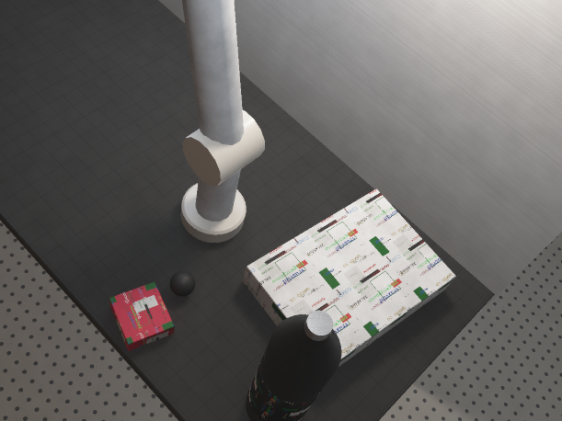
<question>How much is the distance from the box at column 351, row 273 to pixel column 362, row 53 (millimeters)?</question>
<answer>458</answer>
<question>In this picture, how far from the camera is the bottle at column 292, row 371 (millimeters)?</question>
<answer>800</answer>
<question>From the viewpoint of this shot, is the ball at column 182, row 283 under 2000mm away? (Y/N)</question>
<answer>Y.</answer>
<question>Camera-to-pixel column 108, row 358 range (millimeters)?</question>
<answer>1798</answer>
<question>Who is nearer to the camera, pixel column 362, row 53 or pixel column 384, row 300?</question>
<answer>pixel column 384, row 300</answer>
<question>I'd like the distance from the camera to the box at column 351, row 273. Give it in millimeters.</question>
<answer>1102</answer>
